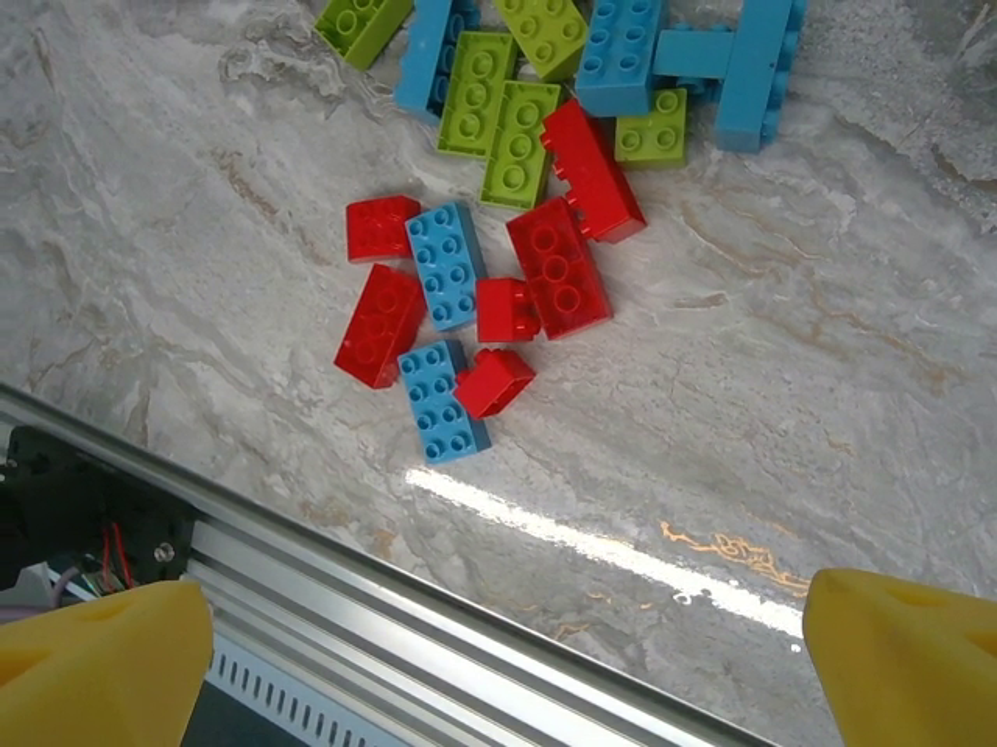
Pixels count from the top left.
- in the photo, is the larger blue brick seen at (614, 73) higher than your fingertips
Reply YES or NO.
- YES.
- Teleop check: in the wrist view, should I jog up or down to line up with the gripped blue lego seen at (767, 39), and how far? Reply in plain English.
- 9.1 cm up in the wrist view.
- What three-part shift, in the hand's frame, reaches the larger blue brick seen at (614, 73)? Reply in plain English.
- It needs 5.0 cm right, 7.8 cm up and 22.7 cm forward.
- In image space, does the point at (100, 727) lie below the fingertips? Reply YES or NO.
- YES.
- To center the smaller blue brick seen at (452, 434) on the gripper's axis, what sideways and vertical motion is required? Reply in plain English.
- To center the smaller blue brick seen at (452, 434) on the tool axis, the gripper moves 2.6 cm left and 9.8 cm down.
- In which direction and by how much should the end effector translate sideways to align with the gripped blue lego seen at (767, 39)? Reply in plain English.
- 11.0 cm right to line up with the gripped blue lego seen at (767, 39).
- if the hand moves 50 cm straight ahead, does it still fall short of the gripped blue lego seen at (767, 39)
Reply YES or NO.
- NO
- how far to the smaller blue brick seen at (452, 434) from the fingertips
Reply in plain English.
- Around 23.6 cm to the smaller blue brick seen at (452, 434).
